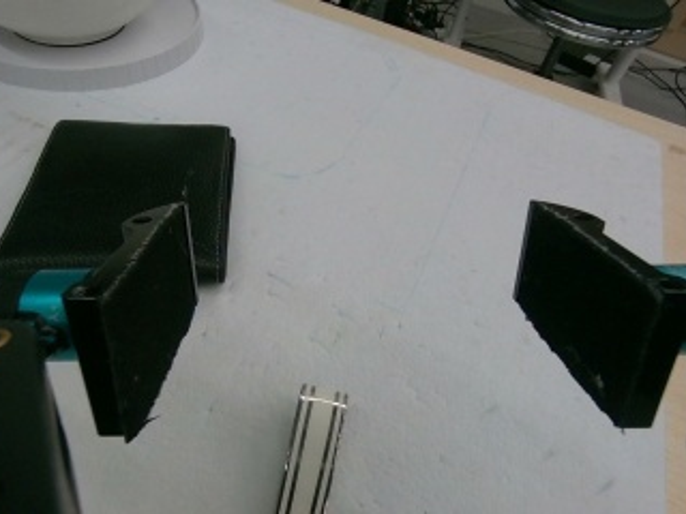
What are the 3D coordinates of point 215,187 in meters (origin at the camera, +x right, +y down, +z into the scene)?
(-0.064, -0.035, 0.231)

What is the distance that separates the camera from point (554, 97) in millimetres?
389

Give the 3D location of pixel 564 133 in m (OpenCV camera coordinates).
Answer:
(0.160, -0.089, 0.344)

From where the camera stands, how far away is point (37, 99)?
0.277m

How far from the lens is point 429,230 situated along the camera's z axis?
258 millimetres

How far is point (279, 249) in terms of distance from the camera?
0.233 meters

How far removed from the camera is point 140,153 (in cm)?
23.9

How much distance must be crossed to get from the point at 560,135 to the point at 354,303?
0.727 ft

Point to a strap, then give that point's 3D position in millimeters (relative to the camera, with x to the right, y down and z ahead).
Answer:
[316, 450], at (-9, 66, 158)

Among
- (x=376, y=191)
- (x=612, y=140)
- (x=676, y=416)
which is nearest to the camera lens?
(x=676, y=416)

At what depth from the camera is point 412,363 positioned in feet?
0.673

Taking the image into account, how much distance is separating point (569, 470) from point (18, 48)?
1.253ft

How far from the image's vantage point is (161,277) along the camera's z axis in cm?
8.9

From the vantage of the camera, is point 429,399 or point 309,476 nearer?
point 309,476

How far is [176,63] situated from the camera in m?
0.321

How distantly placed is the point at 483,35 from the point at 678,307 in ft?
6.977

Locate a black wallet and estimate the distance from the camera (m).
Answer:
[110,198], 0.215 m
